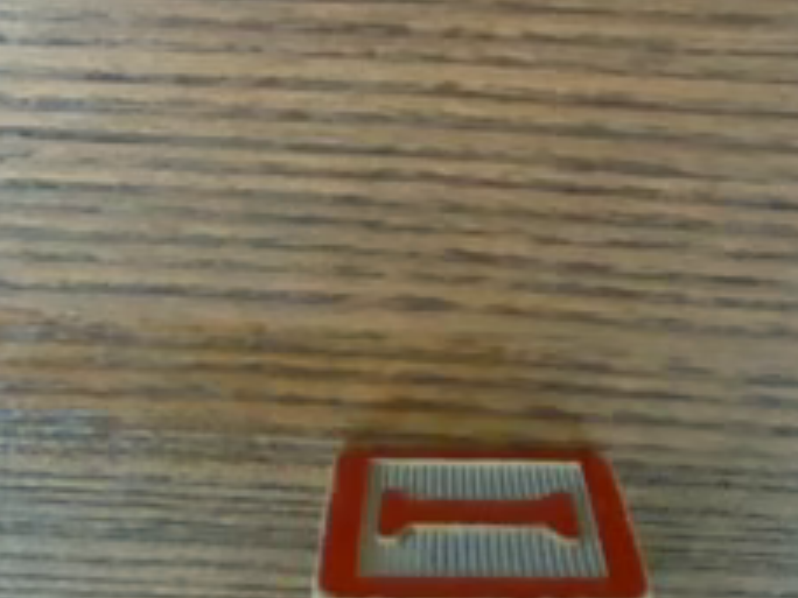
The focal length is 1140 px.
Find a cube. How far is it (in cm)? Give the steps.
Location: (470, 529)
Endpoints: (324, 538), (632, 529)
Span in the image = sqrt((632 - 324)^2 + (538 - 529)^2) = 308 px
Actual span ≈ 2.9 cm
Distance = focal length * actual span / span in the image = 1140 * 2.9 / 308 = 10.7 cm
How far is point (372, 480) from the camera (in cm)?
11.8
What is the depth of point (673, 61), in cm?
11.1
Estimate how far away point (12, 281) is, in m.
0.119
